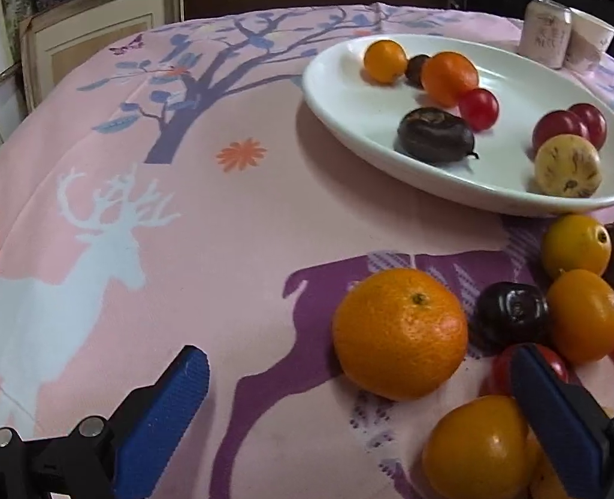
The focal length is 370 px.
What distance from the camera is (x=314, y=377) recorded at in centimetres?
13.4

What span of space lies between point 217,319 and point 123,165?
0.495 feet

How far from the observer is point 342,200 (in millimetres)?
195

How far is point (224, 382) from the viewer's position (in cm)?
13.4

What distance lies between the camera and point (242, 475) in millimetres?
110

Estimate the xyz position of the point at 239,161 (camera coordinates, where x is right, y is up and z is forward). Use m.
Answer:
(-0.043, 0.055, 0.225)

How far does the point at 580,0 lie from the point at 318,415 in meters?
2.762

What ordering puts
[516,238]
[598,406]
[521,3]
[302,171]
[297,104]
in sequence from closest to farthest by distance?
[598,406], [516,238], [302,171], [297,104], [521,3]

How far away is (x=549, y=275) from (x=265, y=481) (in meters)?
0.151

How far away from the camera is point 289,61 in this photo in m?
0.331

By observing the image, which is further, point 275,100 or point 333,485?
point 275,100

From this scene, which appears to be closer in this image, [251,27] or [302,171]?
[302,171]

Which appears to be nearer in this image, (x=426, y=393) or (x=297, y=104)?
(x=426, y=393)

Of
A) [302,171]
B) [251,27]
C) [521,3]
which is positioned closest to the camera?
[302,171]

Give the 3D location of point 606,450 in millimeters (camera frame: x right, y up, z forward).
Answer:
(61, -44, 50)

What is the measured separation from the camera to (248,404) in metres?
0.128

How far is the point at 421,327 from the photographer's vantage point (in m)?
0.109

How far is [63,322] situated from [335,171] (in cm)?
17.0

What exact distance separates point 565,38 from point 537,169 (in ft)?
1.060

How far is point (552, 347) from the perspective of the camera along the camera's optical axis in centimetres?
12.1

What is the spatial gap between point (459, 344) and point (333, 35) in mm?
399

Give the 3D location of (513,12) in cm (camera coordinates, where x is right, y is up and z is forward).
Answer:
(139.4, 169.7, 190.4)

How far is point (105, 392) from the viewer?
0.128 m
